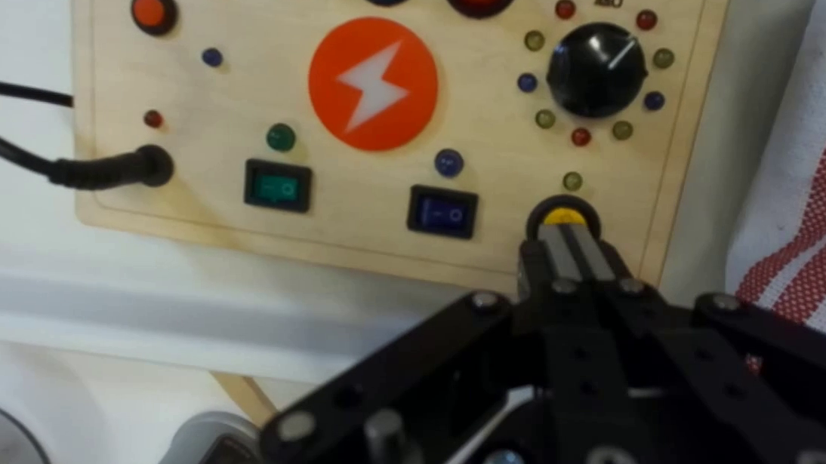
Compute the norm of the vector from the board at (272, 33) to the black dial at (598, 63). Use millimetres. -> 96mm
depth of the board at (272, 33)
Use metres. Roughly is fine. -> 0.17m
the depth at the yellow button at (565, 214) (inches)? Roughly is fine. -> 7in
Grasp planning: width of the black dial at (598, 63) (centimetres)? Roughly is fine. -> 3cm
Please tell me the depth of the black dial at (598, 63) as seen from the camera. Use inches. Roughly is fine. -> 6in
